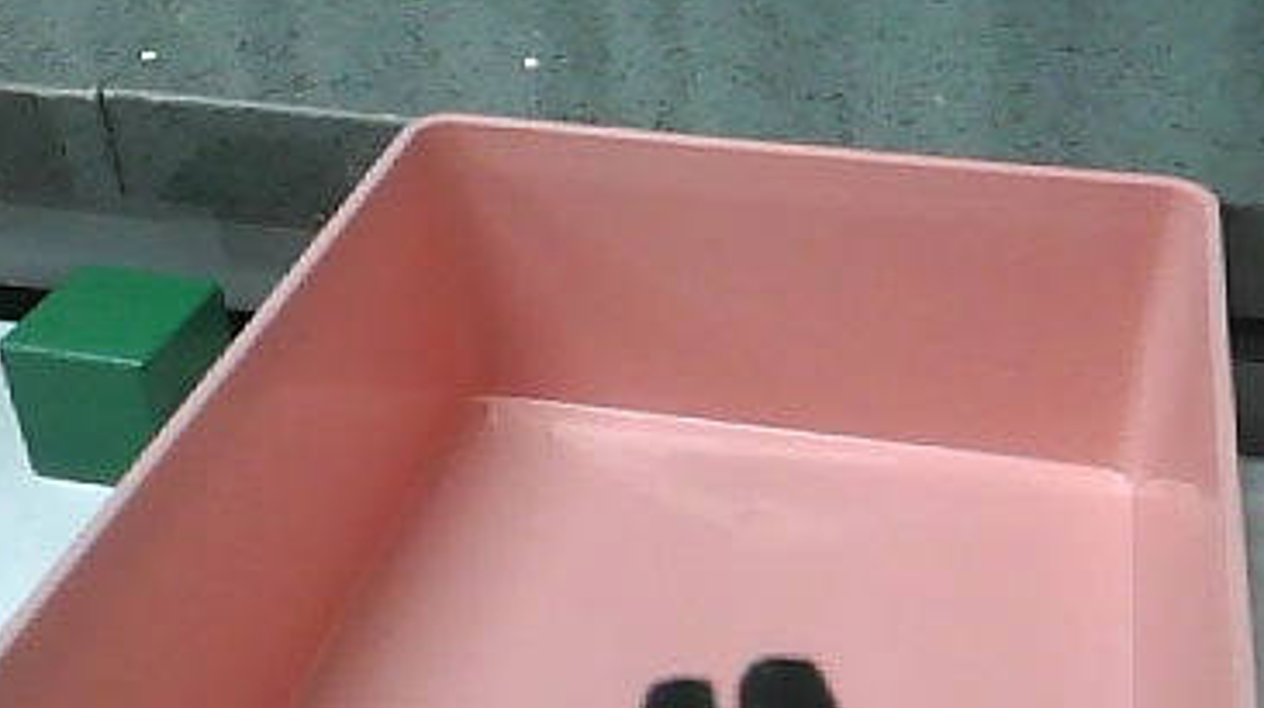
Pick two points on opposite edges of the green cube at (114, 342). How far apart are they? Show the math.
True size ~ 6.7 cm
Edges: (29, 448), (168, 276)
Size in the image = sqrt((168 - 29)**2 + (448 - 276)**2) = 221 px
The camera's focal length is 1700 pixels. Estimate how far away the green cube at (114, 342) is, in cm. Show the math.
Distance = focal length * true size / size in the image = 1700 * 6.7 / 221 = 51.5 cm
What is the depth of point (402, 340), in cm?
50.5
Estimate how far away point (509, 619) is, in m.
0.476
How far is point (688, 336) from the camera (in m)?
0.539
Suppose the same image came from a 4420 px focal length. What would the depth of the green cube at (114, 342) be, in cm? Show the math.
Distance = focal length * true size / size in the image = 4420 * 6.7 / 221 = 134.0 cm
